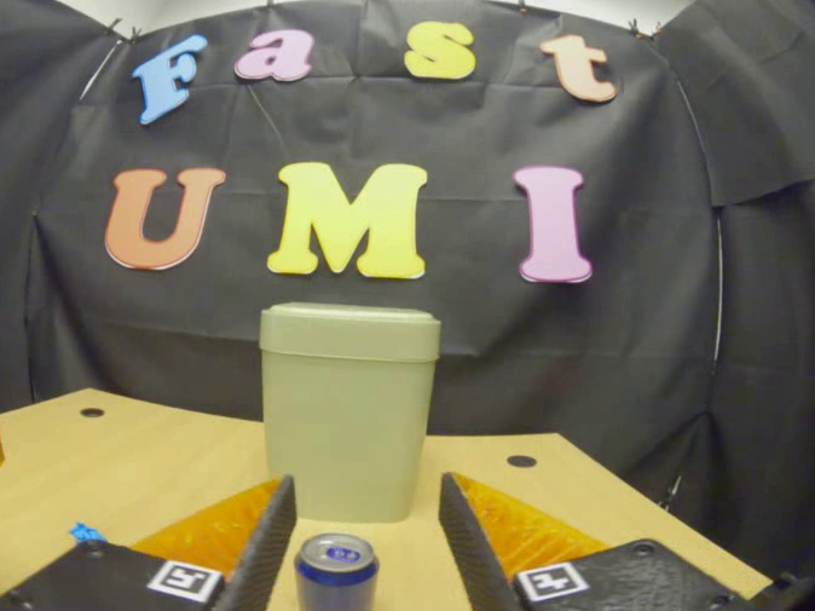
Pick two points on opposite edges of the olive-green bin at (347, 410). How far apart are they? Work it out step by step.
Real span ~ 19.0 cm
Opposite edges: (262, 409), (429, 418)
Span in pixels = sqrt((429 - 262)**2 + (418 - 409)**2) = 167 px
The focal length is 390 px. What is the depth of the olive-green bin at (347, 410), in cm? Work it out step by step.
Depth = focal length * real span / span in pixels = 390 * 19.0 / 167 = 44.4 cm
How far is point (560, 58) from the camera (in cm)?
76.7
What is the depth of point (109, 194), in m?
0.823
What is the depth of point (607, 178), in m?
0.748
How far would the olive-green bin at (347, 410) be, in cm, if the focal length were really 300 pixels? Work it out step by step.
Depth = focal length * real span / span in pixels = 300 * 19.0 / 167 = 34.1 cm
